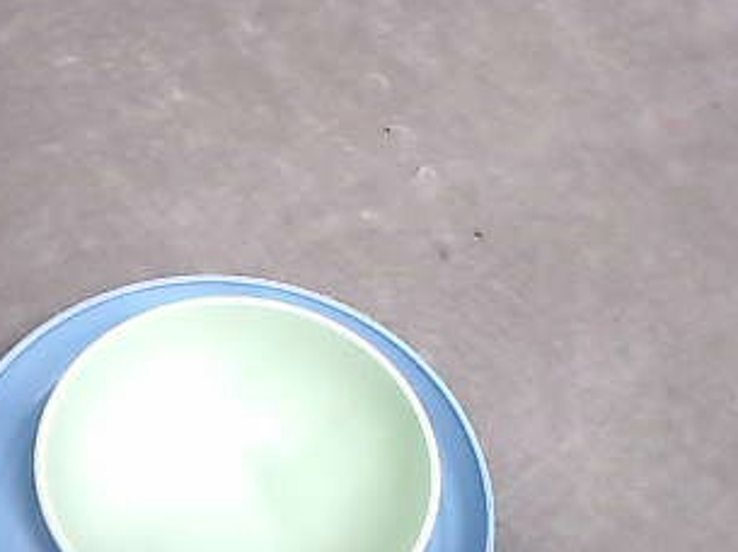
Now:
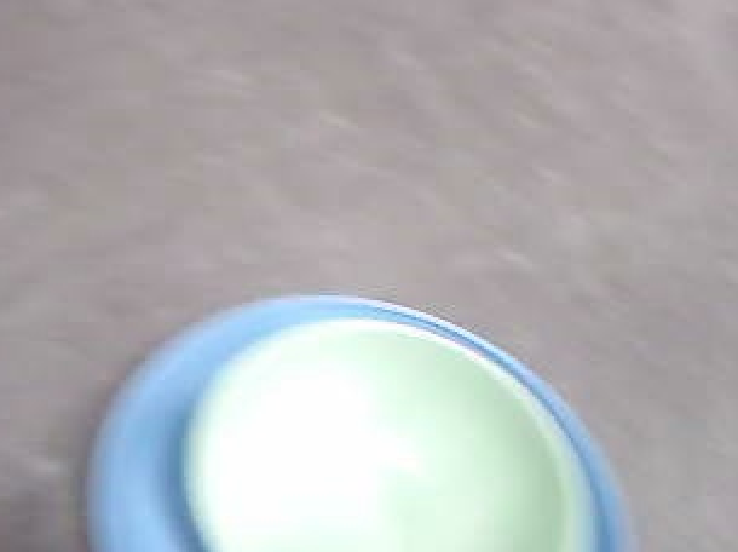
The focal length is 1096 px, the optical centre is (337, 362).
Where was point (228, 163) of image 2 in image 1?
[70, 149]
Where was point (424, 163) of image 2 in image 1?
[273, 130]
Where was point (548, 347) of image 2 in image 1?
[408, 302]
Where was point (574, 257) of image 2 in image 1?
[430, 210]
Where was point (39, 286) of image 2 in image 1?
out of view
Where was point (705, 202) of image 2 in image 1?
[557, 141]
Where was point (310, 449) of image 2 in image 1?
[171, 430]
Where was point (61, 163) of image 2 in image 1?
out of view
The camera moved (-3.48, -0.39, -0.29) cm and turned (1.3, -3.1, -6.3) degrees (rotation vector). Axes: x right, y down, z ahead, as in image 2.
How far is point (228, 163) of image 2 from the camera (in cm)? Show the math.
Same point in image 1: (70, 149)
Lens distortion: small
Corrected for the turn = (70, 149) rotated by (-1.3, 3.1, 6.3) degrees = (156, 153)
Disparity in x = 156 - 228 = -72 px
Pixels from centre = 156 - 337 = -181 px
Depth = (focal length * move right - pixels from centre * move ahead) / disparity = (1096 * (-3.48) - (-181) * (-0.29)) / (-72) = (-3814.08 - 52.49) / (-72) = -3866.57 / (-72) = 53.7 cm
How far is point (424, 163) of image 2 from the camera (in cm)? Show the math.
Same point in image 1: (273, 130)
Lens distortion: small
Corrected for the turn = (273, 130) rotated by (-1.3, 3.1, 6.3) degrees = (357, 154)
Disparity in x = 357 - 424 = -67 px
Pixels from centre = 357 - 337 = 20 px
Depth = (focal length * move right - pixels from centre * move ahead) / disparity = (1096 * (-3.48) - 20 * (-0.29)) / (-67) = (-3814.08 - (-5.8)) / (-67) = -3808.28 / (-67) = 56.8 cm
